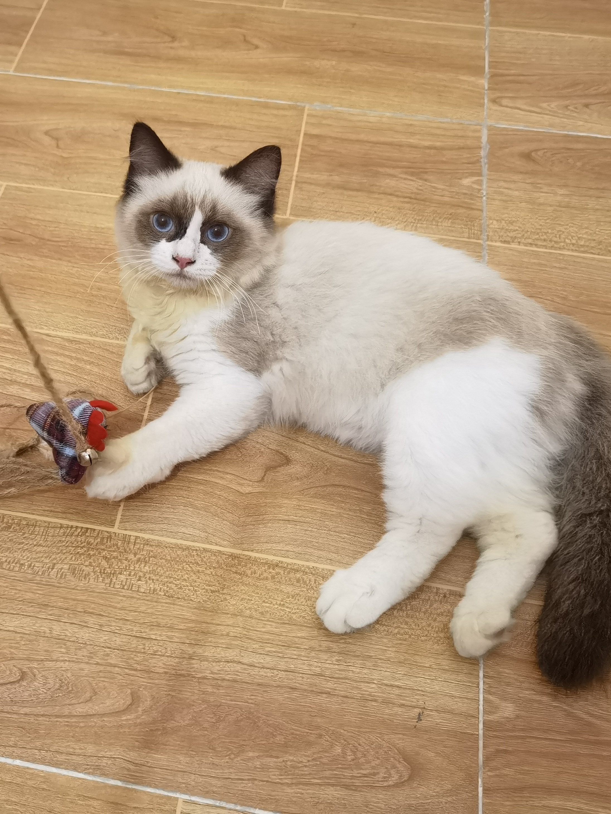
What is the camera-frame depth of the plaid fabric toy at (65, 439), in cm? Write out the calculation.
Edge pixels: (26, 409), (116, 409)
Physical size across the line of sight ≈ 5.6 cm
Size in the image = 116 - 26 = 90 px
Focal length ≈ 830 px
Distance = focal length × physical size / size in the image = 830 × 5.6 / 90 = 51.6 cm
